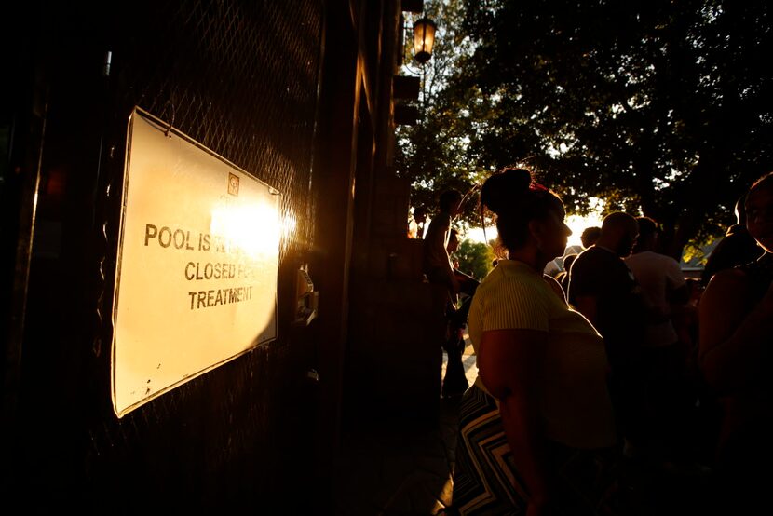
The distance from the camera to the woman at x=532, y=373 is 1.240 meters.
